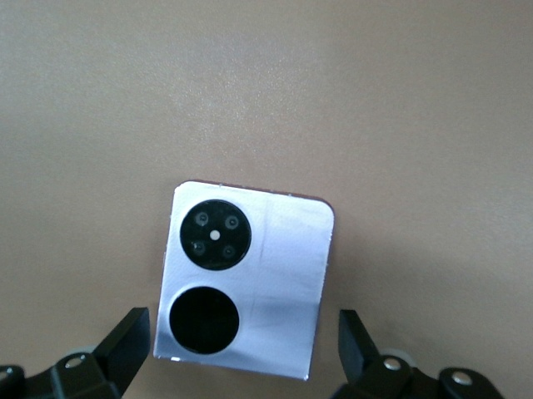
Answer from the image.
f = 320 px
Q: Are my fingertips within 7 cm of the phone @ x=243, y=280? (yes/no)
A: yes
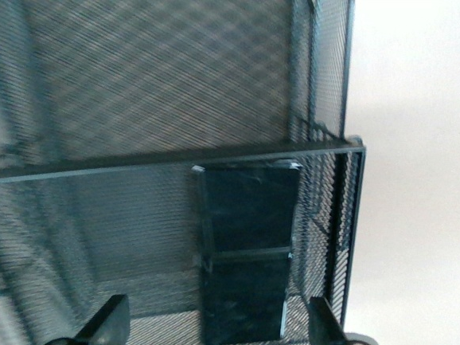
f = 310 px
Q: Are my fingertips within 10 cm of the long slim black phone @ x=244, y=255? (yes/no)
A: yes
